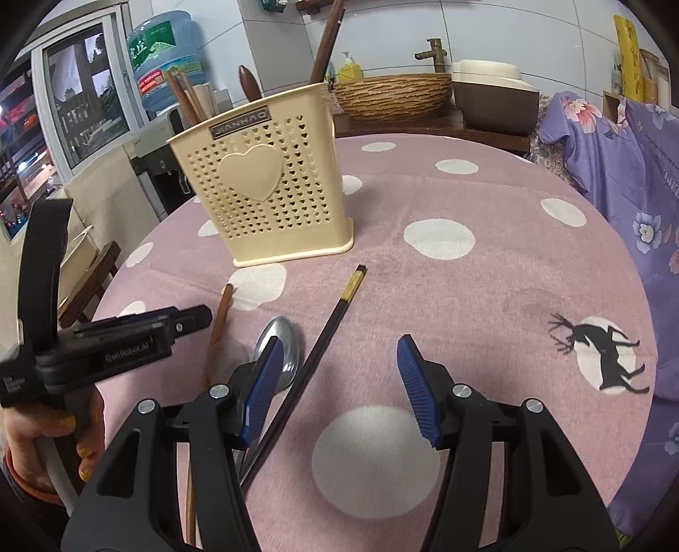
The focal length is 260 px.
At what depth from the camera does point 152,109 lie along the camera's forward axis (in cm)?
61.3

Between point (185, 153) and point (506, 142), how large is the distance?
0.656m

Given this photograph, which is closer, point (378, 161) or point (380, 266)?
point (380, 266)

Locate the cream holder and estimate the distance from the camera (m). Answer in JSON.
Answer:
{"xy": [263, 187], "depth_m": 0.204}

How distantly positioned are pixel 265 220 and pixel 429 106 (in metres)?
0.638

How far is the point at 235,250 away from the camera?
0.258 meters

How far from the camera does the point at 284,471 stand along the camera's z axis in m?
0.116

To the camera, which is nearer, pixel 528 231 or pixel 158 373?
pixel 158 373

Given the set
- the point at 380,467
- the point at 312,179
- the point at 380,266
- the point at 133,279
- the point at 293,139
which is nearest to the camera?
the point at 380,467

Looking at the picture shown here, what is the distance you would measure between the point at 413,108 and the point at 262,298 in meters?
0.654

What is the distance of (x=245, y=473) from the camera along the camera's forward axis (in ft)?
0.366

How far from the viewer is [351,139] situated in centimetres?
56.9

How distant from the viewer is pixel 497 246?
0.697 ft

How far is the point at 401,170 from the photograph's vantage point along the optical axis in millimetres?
373

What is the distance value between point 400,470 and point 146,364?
0.145 m

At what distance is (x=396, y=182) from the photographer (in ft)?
1.125

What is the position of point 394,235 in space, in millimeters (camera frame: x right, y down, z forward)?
(54, -38, 254)

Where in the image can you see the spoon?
[282, 344]

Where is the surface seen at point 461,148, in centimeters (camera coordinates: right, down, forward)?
(23.0, -23.9, 41.8)
